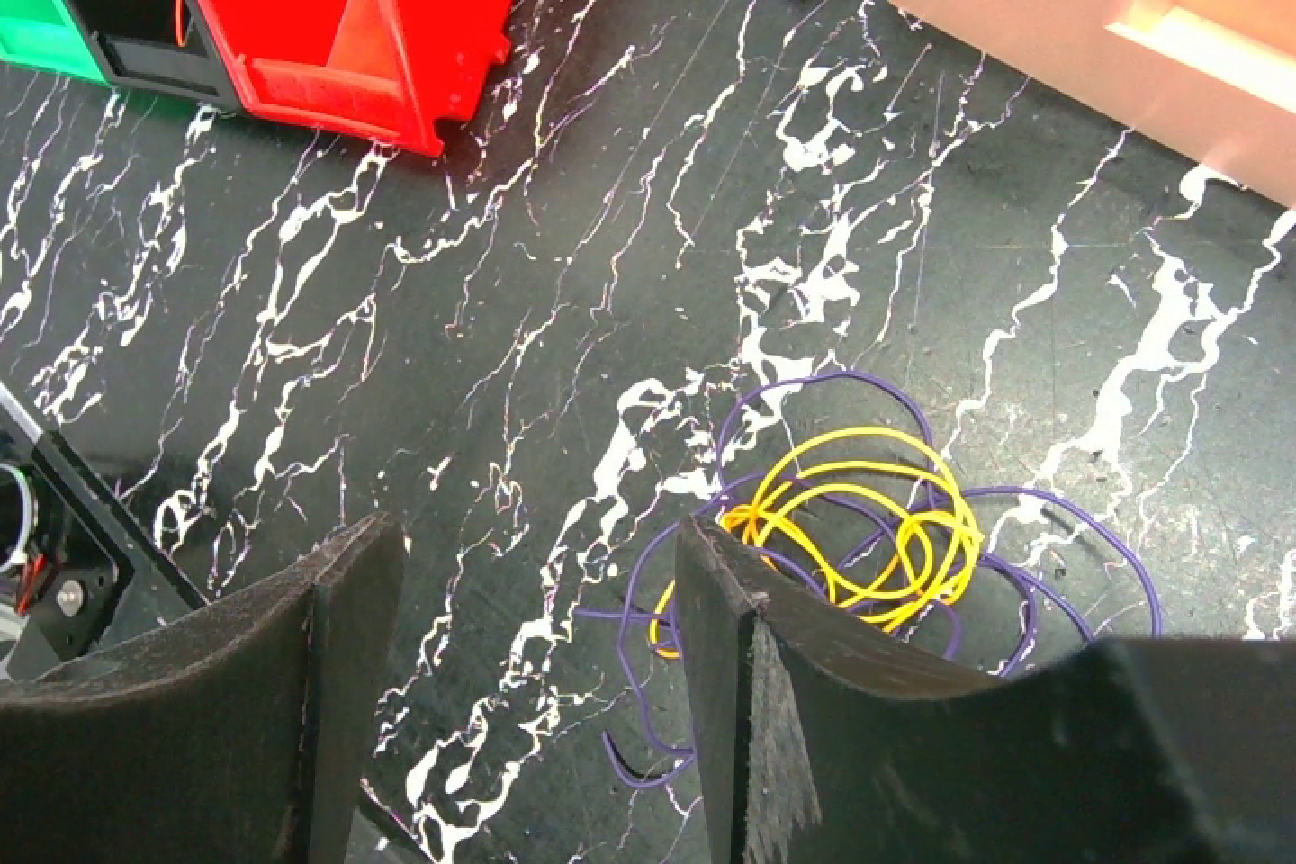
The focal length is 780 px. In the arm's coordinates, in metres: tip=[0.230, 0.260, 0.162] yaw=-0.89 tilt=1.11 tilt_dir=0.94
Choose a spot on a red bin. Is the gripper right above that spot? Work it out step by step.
Red bin: pixel (299, 44)
Where the gripper would land: (738, 551)
Offset right in the picture ≈ -0.197 m
Offset up in the picture ≈ 0.250 m
Picture right, in the arm's axes = (cos(yaw), sin(yaw)) = (cos(-0.89), sin(-0.89)) = (0.629, -0.777)
Picture up, in the arm's axes = (-sin(yaw), cos(yaw)) = (0.777, 0.629)
Move = offset right × picture right + offset up × picture up = -0.197 × (0.629, -0.777) + 0.250 × (0.777, 0.629) = (0.070, 0.310) m
New position = tip + move = (0.230, 0.260) + (0.070, 0.310) = (0.300, 0.570) m
Distance to move = √(0.070² + 0.310²) = 0.318 m
Lined up (within 0.02 m)? 0.318 ≥ 0.02, so no
